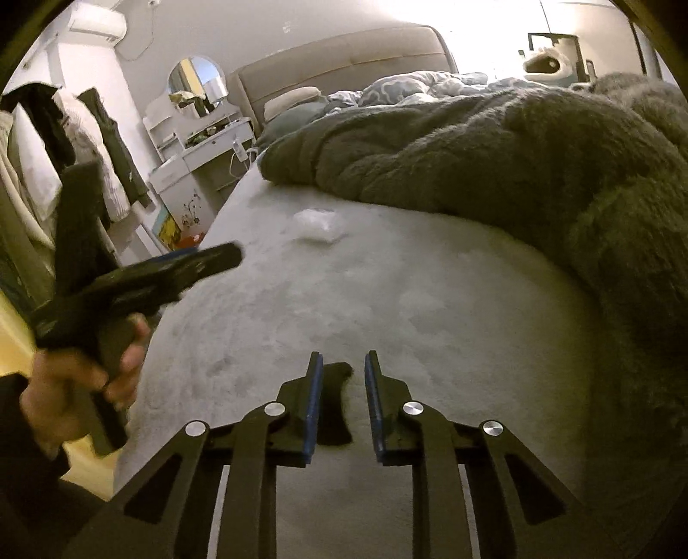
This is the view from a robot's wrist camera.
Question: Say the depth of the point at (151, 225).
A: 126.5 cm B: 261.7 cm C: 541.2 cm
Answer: A: 126.5 cm

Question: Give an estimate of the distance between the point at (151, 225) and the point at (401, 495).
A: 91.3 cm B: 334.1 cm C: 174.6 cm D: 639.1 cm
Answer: C: 174.6 cm

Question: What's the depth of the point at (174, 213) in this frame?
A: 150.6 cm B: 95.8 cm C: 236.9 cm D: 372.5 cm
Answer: A: 150.6 cm

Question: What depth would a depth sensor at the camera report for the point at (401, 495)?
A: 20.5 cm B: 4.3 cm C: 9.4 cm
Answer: C: 9.4 cm

